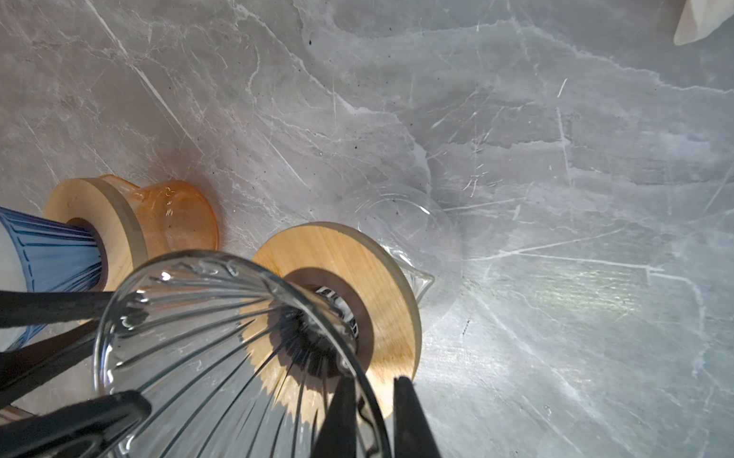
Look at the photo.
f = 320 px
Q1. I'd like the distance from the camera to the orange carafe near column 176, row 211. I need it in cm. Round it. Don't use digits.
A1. thirty-three centimetres

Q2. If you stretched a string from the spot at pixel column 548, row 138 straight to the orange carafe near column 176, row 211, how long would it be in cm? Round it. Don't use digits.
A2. thirty-four centimetres

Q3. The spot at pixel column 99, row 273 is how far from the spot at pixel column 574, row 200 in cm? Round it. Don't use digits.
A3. thirty-six centimetres

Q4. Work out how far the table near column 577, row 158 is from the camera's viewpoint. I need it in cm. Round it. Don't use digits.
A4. twenty-one centimetres

